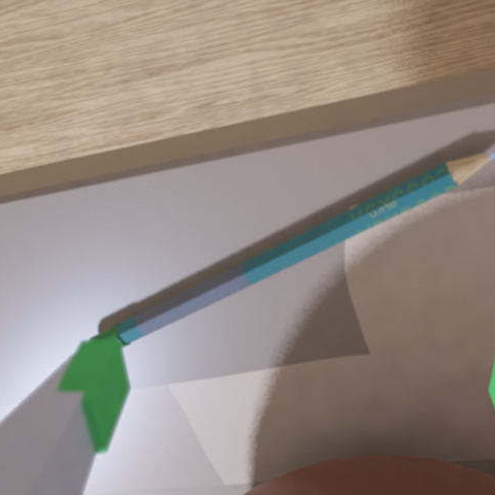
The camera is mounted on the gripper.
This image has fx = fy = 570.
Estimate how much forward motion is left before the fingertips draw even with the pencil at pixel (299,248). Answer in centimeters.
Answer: 5.9 cm
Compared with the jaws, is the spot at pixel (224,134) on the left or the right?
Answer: left
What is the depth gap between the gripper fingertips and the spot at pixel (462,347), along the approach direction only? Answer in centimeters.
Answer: 6.2 cm
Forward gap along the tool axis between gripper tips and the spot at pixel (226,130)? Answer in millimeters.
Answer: 91 mm
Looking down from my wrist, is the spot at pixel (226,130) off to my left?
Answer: yep
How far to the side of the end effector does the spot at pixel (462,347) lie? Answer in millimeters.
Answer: right: 52 mm
